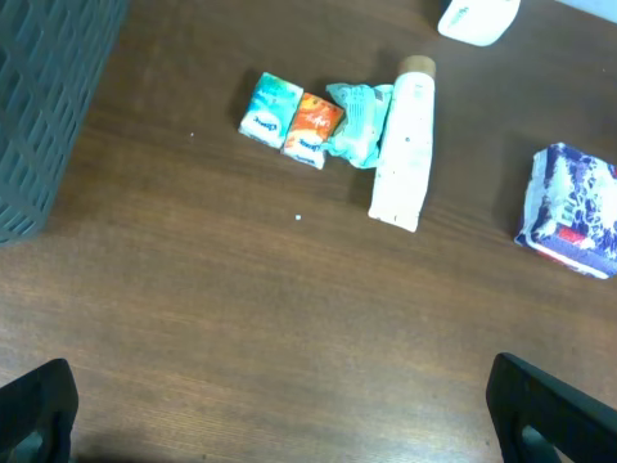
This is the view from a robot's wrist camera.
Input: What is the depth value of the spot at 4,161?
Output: 264 mm
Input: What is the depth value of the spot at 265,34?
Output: 518 mm
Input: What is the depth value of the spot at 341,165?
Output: 503 mm
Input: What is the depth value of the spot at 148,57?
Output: 471 mm
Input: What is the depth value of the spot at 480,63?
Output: 597 mm
